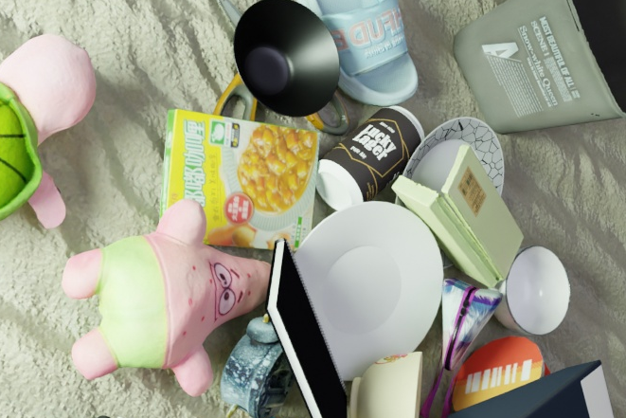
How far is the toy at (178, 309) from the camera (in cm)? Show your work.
Edges: (61, 282), (269, 282)
Actual size ≈ 20.2 cm
Size in pixels = 269 − 61 = 208 px
Focal length ≈ 870 px
Depth = focal length × actual size / size in pixels = 870 × 20.2 / 208 = 84.5 cm
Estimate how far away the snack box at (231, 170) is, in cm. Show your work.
Edges: (162, 179), (314, 178)
Actual size ≈ 15.9 cm
Size in pixels = √((314 − 162)² + (179 − 178)²) = 152 px
Depth = focal length × actual size / size in pixels = 870 × 15.9 / 152 = 91.0 cm
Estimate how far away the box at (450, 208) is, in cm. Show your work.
Edges: (398, 177), (504, 279)
Actual size ≈ 17.1 cm
Size in pixels = √((504 − 398)² + (279 − 177)²) = 147 px
Depth = focal length × actual size / size in pixels = 870 × 17.1 / 147 = 101.2 cm
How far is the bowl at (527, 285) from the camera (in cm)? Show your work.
Edges: (532, 246), (532, 335)
Actual size ≈ 11.4 cm
Size in pixels = 335 − 246 = 89 px
Depth = focal length × actual size / size in pixels = 870 × 11.4 / 89 = 111.4 cm
